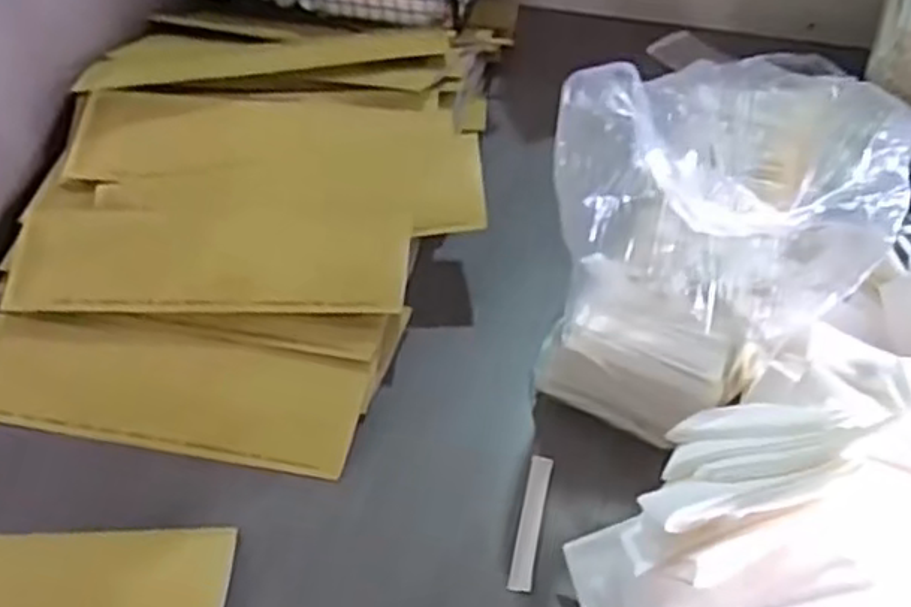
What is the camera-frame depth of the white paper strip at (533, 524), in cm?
53.7
